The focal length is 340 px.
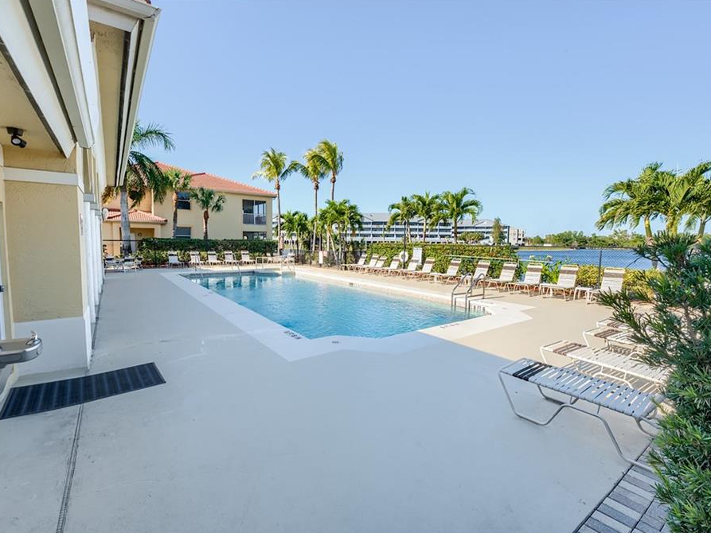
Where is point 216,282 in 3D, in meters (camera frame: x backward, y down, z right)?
(-15.50, 0.74, -6.32)

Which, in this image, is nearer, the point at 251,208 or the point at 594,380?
the point at 594,380

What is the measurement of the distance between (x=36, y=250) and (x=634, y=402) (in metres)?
6.44

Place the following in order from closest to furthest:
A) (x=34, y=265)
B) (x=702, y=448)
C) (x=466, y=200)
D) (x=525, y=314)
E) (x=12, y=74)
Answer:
(x=702, y=448)
(x=12, y=74)
(x=34, y=265)
(x=525, y=314)
(x=466, y=200)

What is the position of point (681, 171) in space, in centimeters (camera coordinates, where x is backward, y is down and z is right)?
(-955, -259, 885)

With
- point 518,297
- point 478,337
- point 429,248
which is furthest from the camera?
point 429,248

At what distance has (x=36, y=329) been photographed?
4203mm

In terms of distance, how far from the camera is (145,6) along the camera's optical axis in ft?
8.73

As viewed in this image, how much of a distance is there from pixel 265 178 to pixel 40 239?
844 inches

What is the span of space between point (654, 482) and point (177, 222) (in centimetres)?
2850

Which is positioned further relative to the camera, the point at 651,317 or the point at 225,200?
the point at 225,200

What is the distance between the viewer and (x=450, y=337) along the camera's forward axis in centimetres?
592

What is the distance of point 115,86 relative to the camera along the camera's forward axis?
4584mm

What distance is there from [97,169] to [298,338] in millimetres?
6813

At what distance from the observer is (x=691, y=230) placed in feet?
5.00

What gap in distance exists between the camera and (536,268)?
11242mm

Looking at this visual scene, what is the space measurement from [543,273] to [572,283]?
143cm

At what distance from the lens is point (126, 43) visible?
10.6 feet

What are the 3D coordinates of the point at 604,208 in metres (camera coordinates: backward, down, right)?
(-11.24, -1.88, 8.00)

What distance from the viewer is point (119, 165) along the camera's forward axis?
9622 mm

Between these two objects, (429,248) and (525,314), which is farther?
(429,248)

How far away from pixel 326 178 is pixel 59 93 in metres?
21.9

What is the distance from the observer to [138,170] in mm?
17813
